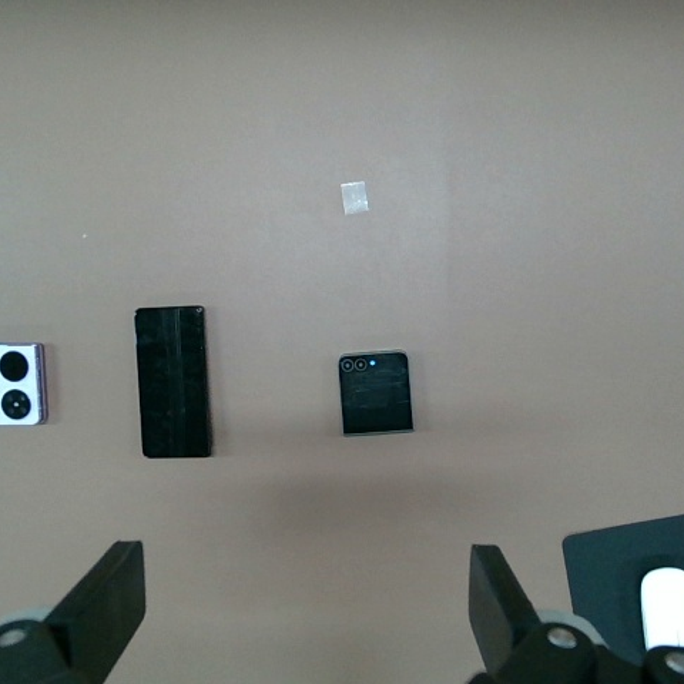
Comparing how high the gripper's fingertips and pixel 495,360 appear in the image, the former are lower.
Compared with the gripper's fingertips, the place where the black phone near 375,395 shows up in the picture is higher.
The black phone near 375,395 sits 0.404 m from the gripper's fingertips.
